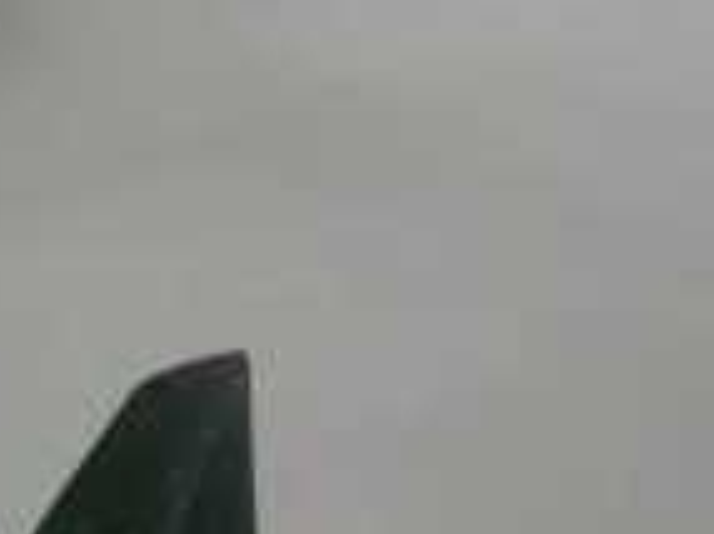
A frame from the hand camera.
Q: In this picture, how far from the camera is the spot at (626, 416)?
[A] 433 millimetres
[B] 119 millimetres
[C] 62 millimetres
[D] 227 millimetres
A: D
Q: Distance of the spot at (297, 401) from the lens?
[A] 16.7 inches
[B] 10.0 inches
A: B
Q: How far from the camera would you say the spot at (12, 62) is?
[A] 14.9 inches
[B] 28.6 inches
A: A
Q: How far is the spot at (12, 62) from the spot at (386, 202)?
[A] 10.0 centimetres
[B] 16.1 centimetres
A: B
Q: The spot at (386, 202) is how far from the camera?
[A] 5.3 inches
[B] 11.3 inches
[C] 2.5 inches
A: B
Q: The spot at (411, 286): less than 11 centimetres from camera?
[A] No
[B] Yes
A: A
